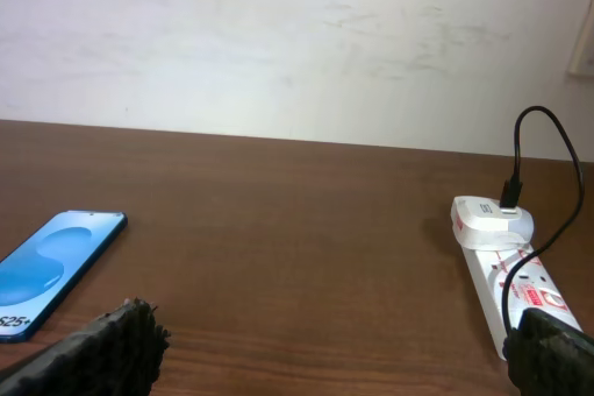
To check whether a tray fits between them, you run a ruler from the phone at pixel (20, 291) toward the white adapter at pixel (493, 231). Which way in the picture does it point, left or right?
right

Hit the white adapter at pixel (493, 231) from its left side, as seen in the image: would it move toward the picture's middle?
no

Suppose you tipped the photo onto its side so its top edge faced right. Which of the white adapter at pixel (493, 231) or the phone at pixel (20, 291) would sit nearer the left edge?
the phone

